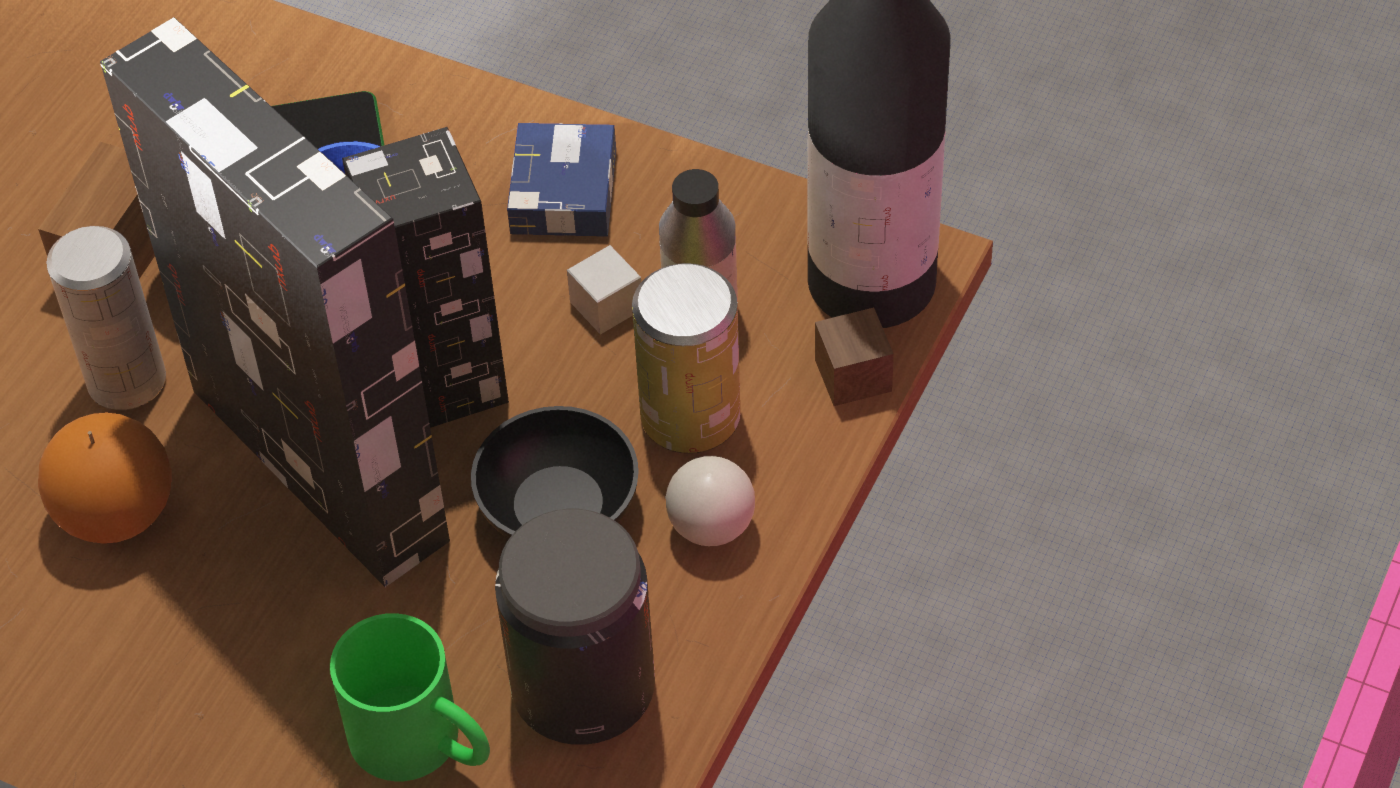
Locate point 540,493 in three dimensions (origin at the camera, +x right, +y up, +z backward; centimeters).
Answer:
(-10.3, -6.4, -181.8)

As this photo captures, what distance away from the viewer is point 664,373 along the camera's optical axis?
177.1cm

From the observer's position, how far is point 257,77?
2056mm

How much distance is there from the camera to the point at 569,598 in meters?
1.612

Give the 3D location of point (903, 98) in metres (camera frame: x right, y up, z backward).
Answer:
(0.124, 0.181, -1.721)

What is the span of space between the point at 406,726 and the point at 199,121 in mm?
371

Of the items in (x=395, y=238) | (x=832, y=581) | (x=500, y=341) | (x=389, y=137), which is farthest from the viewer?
(x=832, y=581)

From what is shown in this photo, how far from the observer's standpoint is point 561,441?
1.831 m

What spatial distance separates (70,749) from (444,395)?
0.329 m

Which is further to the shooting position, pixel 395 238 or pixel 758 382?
pixel 758 382

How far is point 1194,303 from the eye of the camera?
3040 mm

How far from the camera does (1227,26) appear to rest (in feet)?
10.791

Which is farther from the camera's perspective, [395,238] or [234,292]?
[234,292]

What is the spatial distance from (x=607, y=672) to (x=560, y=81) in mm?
1707

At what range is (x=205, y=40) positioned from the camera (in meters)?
2.080

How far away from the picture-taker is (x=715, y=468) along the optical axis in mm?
1762

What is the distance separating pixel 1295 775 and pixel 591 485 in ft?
3.671

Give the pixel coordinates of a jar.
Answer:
[576, 626]
